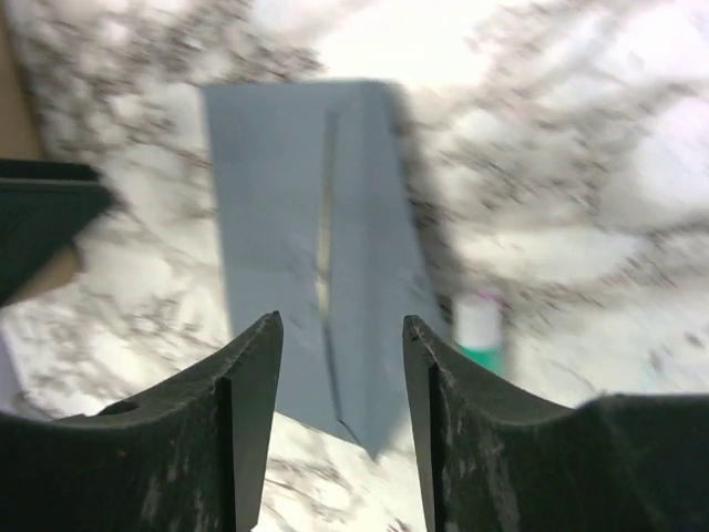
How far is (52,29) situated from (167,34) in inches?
5.09

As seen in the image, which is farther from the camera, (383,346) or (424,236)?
(383,346)

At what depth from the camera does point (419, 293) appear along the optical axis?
21.9 cm

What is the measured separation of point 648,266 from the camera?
0.551 feet

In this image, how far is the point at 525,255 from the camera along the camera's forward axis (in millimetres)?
192

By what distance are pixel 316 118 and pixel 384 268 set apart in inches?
3.37

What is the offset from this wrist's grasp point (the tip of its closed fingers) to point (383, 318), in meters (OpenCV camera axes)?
(0.020, 0.008, 0.089)

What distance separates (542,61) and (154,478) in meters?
0.182

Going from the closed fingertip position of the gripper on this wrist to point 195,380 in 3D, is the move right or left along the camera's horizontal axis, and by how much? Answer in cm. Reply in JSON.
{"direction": "left", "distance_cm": 2.9}

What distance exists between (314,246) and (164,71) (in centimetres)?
15.0

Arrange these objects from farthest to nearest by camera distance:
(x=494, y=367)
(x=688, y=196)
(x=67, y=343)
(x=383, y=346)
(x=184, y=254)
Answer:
(x=67, y=343) → (x=184, y=254) → (x=383, y=346) → (x=494, y=367) → (x=688, y=196)

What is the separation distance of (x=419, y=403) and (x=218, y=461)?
49 mm

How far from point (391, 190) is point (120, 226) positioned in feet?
0.835

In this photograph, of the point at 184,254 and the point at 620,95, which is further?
the point at 184,254

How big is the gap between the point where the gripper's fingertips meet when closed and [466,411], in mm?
82

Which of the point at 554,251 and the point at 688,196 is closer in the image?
the point at 688,196

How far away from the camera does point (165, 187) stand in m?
0.306

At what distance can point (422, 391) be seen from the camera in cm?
10.4

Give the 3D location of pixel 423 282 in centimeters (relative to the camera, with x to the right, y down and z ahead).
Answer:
(3.3, 0.6, 21.6)

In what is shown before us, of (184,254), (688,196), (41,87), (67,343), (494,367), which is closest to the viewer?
(688,196)

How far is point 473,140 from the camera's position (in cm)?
18.8

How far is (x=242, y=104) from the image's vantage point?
246mm

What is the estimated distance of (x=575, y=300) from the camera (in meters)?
0.186

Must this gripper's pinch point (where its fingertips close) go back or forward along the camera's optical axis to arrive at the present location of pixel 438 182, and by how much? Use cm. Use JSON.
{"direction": "forward", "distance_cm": 5.3}

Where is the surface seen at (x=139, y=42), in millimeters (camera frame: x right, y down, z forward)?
(-141, -145, 276)

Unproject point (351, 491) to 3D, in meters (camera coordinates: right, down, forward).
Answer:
(-0.004, 0.156, 0.303)

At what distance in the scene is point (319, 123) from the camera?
0.223m
